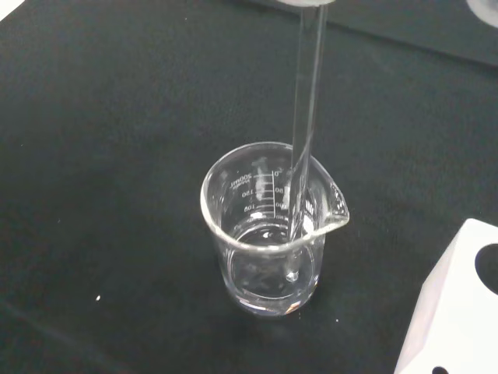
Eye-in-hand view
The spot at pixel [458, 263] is 7.9 cm above the table.
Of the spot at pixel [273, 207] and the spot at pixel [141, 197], the spot at pixel [141, 197] is lower.
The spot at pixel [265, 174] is 6.9 cm above the table.
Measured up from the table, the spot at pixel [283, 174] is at 7.1 cm.
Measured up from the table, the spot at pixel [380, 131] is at 0.0 cm.
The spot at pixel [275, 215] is 2.5 cm above the table.
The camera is 29.7 cm above the table.
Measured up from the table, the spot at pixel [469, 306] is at 8.1 cm.
